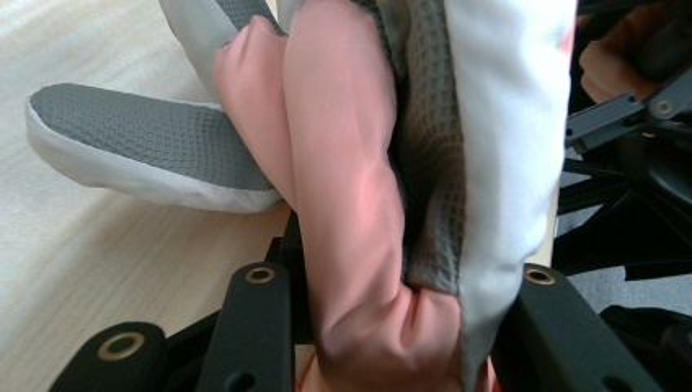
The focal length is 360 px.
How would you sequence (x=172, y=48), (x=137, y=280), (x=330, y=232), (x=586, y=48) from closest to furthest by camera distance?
(x=330, y=232) < (x=137, y=280) < (x=172, y=48) < (x=586, y=48)

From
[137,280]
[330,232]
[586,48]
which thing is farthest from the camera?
[586,48]

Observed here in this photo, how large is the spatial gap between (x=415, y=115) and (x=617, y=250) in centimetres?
48.4

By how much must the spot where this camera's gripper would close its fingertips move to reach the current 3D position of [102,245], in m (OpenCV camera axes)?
(-0.090, 0.009, 0.002)

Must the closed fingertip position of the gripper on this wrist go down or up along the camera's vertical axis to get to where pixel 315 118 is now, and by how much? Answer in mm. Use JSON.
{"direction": "up", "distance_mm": 21}

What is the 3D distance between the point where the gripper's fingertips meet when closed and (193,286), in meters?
0.070

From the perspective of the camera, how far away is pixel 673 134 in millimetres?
165

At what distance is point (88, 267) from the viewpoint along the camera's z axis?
11.2cm

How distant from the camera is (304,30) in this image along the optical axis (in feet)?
0.210

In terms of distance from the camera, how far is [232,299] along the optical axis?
66mm

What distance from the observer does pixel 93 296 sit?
0.111 m

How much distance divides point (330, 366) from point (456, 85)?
0.058 m

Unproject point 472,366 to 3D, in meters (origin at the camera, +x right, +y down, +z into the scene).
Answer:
(0.025, 0.033, 0.068)

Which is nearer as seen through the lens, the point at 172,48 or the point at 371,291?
the point at 371,291

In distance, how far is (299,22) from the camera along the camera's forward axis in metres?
0.065

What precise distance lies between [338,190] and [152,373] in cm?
4.1

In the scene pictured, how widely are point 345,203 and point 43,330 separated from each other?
0.104m

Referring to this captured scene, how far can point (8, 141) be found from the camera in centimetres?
11.2

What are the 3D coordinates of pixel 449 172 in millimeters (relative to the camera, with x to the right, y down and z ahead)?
(18, -4, 63)

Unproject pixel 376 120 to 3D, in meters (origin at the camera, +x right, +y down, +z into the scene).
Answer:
(0.005, -0.014, 0.063)

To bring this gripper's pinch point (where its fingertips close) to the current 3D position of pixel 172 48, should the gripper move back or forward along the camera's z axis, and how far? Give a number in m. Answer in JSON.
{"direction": "forward", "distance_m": 0.036}

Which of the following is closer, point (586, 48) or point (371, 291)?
point (371, 291)

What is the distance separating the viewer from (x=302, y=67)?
0.210ft

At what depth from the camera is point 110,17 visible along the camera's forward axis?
0.140 m

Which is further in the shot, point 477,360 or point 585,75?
point 585,75

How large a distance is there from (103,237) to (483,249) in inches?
4.66

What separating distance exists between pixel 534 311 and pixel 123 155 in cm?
8.8
